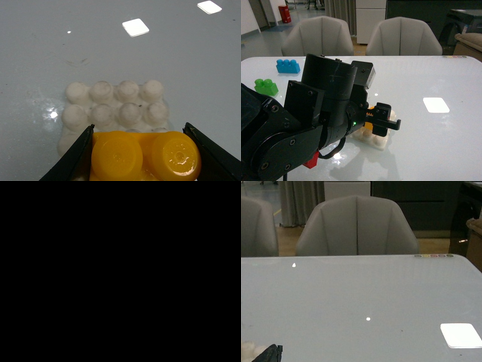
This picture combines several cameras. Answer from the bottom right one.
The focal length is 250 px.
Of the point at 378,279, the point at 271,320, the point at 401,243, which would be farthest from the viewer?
the point at 401,243

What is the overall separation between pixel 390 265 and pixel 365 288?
0.563 feet

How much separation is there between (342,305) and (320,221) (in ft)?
1.523

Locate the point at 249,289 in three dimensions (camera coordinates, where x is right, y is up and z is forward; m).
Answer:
(-0.314, -0.051, 0.678)

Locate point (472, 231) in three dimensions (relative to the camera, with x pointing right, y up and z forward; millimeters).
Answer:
(655, 232, 1509)

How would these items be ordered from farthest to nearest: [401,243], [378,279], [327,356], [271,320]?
[401,243], [378,279], [271,320], [327,356]

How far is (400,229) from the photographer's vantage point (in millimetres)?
951

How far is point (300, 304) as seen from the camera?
0.615 m

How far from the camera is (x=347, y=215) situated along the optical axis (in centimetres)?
98.1

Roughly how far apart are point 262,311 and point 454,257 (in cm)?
64.8

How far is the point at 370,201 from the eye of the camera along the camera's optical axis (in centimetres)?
98.3

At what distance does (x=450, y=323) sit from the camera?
1.806 feet

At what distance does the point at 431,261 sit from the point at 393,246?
17.0 cm

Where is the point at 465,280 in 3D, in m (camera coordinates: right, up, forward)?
(0.304, -0.027, 0.735)

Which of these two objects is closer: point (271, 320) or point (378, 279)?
point (271, 320)

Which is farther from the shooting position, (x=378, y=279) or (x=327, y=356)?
(x=378, y=279)

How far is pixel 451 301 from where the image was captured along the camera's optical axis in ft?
2.077

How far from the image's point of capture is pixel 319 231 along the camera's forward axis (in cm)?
96.6

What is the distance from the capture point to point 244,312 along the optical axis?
0.582 meters

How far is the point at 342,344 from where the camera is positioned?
48.6 cm

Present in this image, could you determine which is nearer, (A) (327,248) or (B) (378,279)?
(B) (378,279)

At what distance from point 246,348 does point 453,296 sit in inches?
19.97

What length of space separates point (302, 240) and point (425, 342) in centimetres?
61.3
